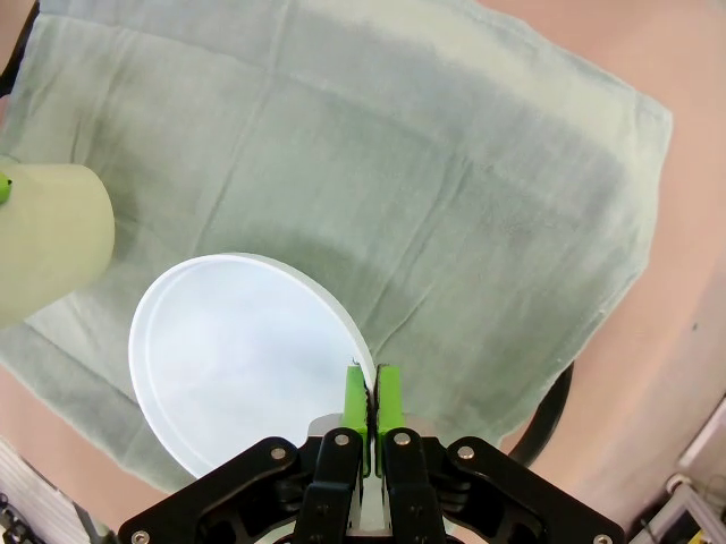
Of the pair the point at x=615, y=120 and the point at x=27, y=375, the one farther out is the point at x=27, y=375.
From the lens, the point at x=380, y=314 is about 20.2 cm away.
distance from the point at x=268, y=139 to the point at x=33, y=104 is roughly 18.1 cm
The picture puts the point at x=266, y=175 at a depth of 19.3 cm.
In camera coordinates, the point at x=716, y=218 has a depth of 18.1 cm.
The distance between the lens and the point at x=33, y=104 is 18.9 cm.
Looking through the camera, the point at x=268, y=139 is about 18.9 cm away.
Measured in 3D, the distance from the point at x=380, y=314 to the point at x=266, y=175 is 8.9 cm.
